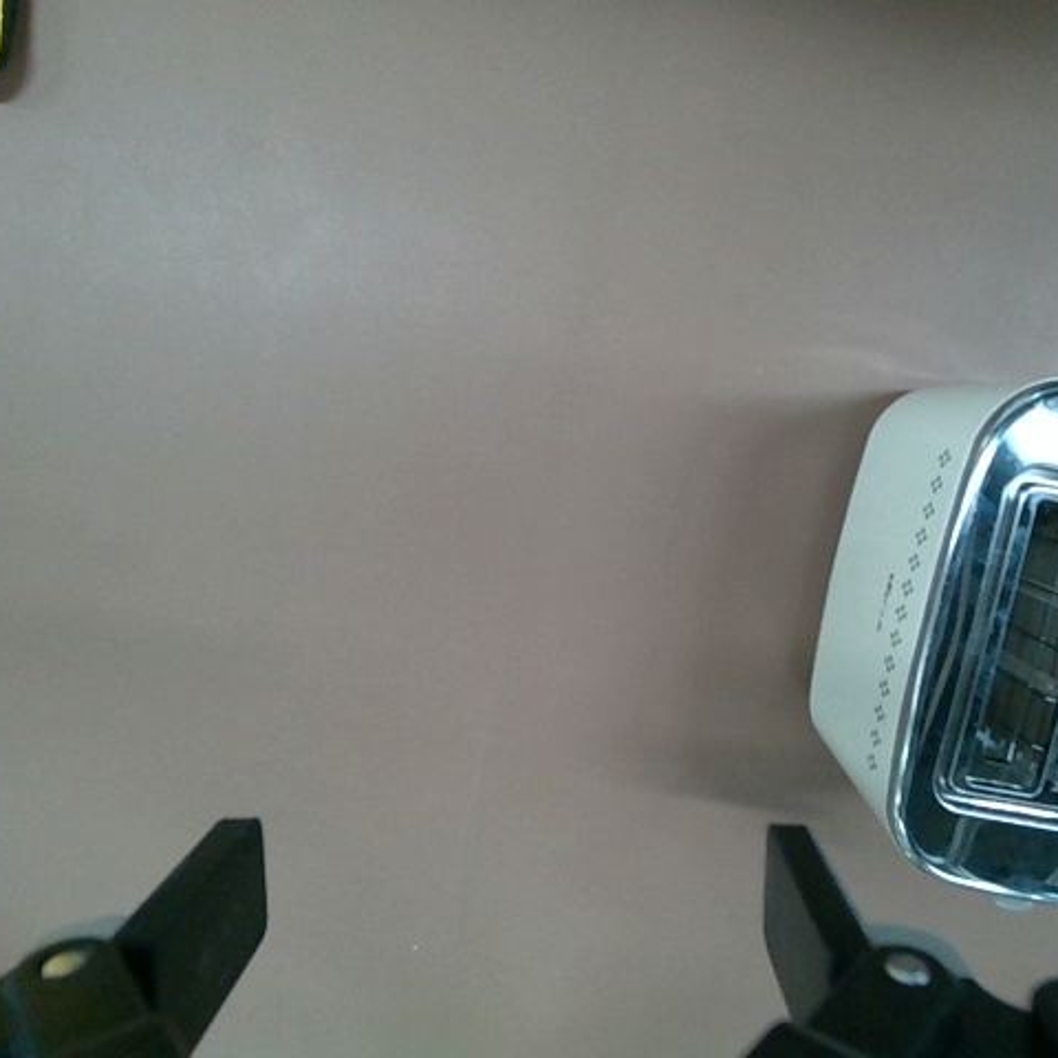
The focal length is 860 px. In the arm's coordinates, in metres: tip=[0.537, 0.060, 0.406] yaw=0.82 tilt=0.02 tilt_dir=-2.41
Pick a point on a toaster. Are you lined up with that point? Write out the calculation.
Toaster: at (1050, 589)
Going straight down, the gripper lands at: (571, 553)
Error right in the picture: about 0.232 m
Error up in the picture: about 0.003 m
Picture right, in the arm's axes = (cos(yaw), sin(yaw)) = (cos(0.82), sin(0.82)) = (0.682, 0.731)
Picture up, in the arm's axes = (-sin(yaw), cos(yaw)) = (-0.731, 0.682)
Move = error right * picture right + error up * picture up = 0.232 * (0.682, 0.731) + 0.003 * (-0.731, 0.682) = (0.156, 0.172) m
Goal = tip + move = (0.537, 0.060) + (0.156, 0.172) = (0.693, 0.232) m
Distance to move = sqrt(0.156^2 + 0.172^2) = 0.232 m
Lined up (within 0.02 m)? 0.232 >= 0.02, so no
